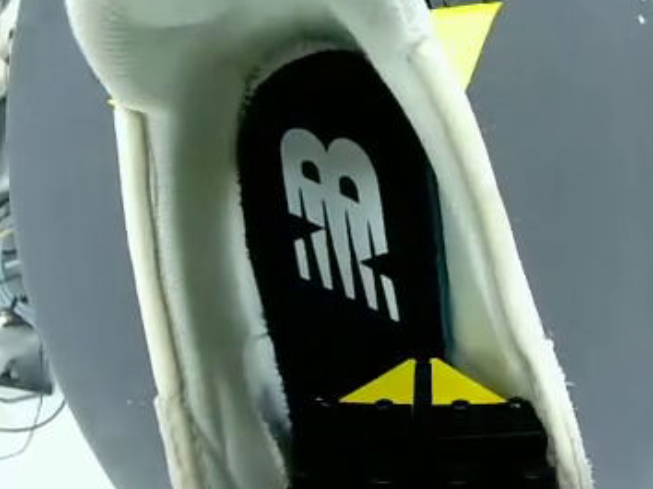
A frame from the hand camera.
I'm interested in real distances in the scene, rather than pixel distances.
Euclidean distance the spot at pixel (498,131) to the spot at pixel (323,253): 8.6 centimeters
sensor-to-spot at pixel (124,262) distance: 16.7 centimeters
the spot at pixel (142,347) vs the black insole @ (340,211) closest: the black insole @ (340,211)
